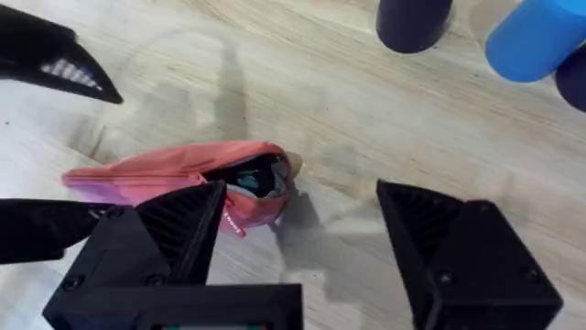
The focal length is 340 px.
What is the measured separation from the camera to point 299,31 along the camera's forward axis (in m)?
0.406

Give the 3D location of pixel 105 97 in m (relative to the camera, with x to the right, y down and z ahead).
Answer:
(-0.167, -0.055, 0.291)

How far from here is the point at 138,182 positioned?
12.12 inches

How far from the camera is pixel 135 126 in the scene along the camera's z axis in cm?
42.2

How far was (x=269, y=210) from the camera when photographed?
0.322 m

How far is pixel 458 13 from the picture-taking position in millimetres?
378

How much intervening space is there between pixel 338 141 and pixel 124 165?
220 millimetres

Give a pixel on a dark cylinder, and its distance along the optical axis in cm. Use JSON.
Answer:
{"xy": [414, 22], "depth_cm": 32.8}

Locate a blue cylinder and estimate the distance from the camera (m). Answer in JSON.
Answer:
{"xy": [529, 38], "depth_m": 0.303}

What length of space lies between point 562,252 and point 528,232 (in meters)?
0.033

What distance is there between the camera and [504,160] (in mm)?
344

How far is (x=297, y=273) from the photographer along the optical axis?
1.180 feet

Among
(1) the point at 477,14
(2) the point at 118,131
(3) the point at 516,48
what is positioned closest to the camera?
(3) the point at 516,48

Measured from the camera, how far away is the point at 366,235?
354 mm

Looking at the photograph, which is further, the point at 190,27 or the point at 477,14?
the point at 190,27

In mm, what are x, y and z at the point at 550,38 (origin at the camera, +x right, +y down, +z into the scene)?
(219, -106, 288)

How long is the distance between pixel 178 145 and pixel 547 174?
1.324 ft

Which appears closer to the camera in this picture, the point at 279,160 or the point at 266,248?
the point at 279,160

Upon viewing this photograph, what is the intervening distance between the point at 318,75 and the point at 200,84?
0.484 ft
